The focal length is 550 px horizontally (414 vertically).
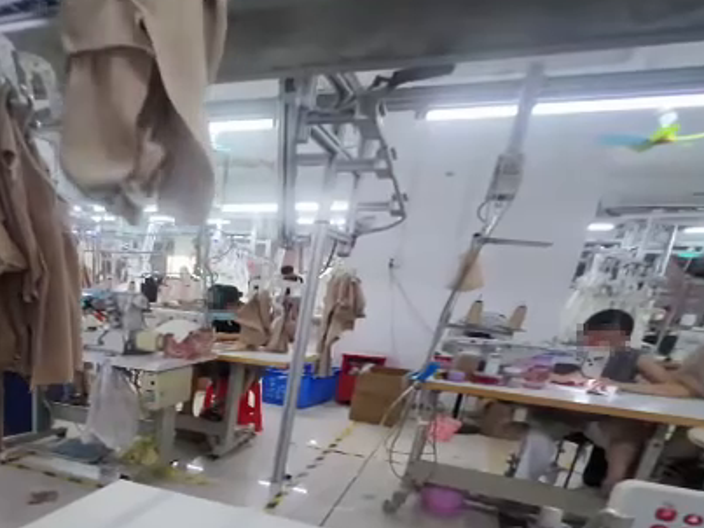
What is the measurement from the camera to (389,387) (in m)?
4.071

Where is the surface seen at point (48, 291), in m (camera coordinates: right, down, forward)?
(-0.509, 0.045, 0.879)

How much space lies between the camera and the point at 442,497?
255.2cm

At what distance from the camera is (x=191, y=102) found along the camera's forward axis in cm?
68.7

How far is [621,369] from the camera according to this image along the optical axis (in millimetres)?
2588

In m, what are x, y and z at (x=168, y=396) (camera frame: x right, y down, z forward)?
(-0.742, 0.696, 2.118)

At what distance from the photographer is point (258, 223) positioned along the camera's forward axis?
6.368 m

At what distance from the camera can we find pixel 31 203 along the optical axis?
3.012 ft

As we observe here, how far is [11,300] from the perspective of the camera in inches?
36.01

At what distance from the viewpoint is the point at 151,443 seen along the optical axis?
2.282 metres

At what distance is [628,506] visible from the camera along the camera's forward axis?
38.3cm
